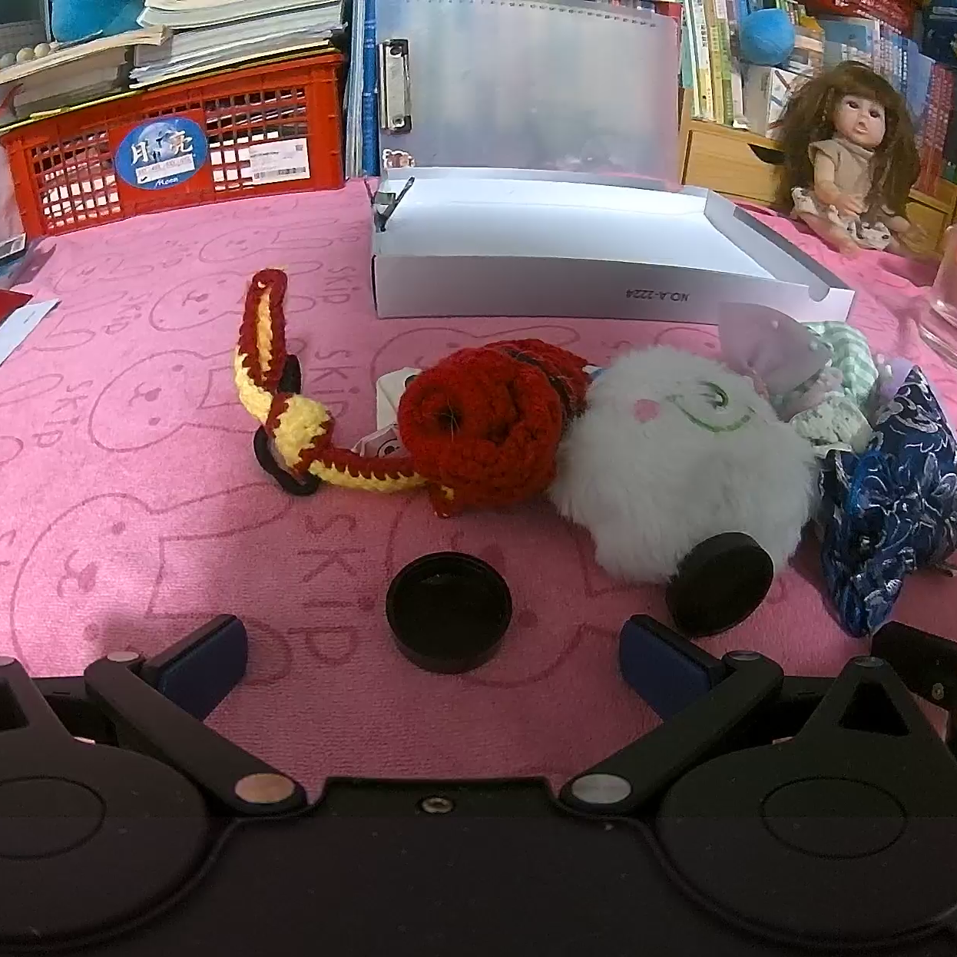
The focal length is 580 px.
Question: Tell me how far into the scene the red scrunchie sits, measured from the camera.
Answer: 149 mm

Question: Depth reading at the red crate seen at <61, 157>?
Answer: 445 mm

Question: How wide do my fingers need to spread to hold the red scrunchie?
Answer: 52 mm

